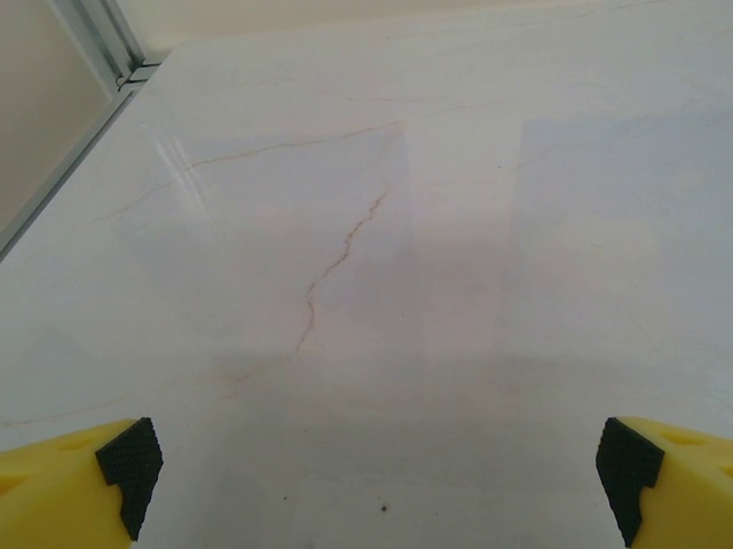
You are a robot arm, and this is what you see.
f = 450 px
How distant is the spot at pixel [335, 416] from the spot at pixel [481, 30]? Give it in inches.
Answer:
12 inches
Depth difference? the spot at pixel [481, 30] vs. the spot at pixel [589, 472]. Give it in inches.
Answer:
8 inches
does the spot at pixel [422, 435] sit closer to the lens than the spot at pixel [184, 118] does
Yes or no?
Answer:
yes
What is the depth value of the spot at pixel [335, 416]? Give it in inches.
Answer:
6 inches
